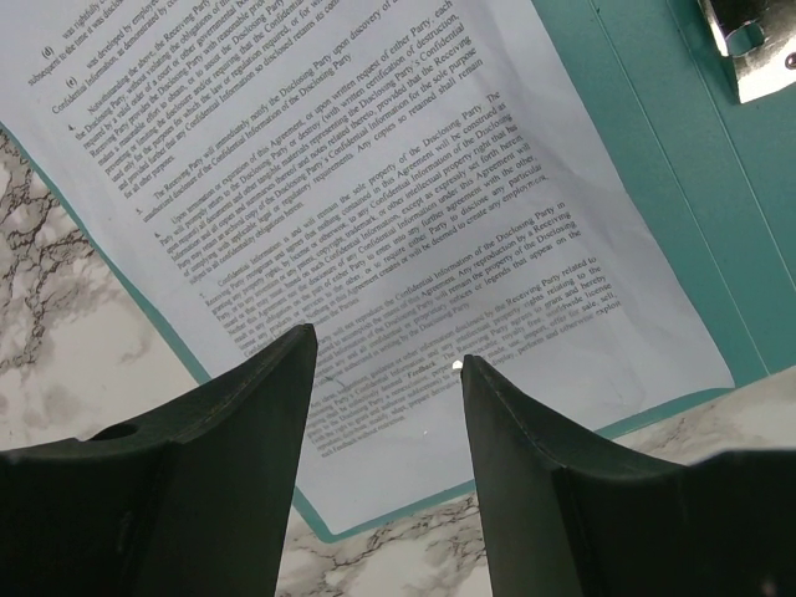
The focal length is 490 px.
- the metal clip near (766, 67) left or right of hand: Right
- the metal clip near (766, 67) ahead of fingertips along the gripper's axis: 8.3 centimeters
